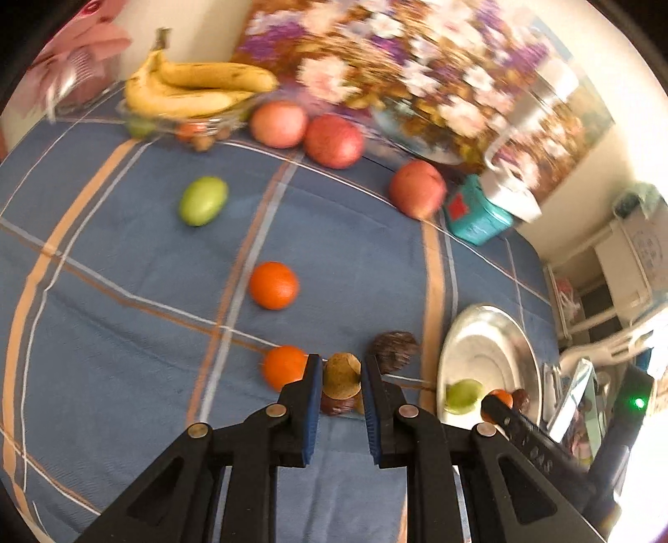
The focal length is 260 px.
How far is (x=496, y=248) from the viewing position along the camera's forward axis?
1.356 ft

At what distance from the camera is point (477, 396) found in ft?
0.724

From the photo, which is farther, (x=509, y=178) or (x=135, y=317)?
(x=509, y=178)

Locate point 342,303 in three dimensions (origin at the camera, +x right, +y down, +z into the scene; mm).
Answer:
(4, 9, 240)

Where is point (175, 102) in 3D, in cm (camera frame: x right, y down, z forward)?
(-18.3, -21.4, 18.4)

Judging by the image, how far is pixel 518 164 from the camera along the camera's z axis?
1.012ft

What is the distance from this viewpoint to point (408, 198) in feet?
0.987

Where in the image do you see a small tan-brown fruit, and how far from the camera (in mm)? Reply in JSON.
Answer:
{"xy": [341, 375], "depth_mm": 118}

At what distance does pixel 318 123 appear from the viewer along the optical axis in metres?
0.270

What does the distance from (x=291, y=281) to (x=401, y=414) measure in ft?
0.489

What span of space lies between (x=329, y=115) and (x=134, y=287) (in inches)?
11.60

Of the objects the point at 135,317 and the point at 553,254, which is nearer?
the point at 135,317

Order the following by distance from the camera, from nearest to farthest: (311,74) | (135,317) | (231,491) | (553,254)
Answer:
1. (231,491)
2. (135,317)
3. (311,74)
4. (553,254)

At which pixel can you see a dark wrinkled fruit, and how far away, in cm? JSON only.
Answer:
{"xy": [395, 346], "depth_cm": 21.4}

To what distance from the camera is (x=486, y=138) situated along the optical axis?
0.291m

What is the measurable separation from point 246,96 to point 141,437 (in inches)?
14.71

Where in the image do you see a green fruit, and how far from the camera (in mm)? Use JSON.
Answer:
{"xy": [203, 201], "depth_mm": 194}

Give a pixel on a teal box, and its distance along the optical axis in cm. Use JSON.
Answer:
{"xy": [476, 217], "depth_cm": 32.2}

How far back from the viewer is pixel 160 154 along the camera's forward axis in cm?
22.0

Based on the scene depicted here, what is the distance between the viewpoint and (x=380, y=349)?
210 mm

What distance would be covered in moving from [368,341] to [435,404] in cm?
10.3
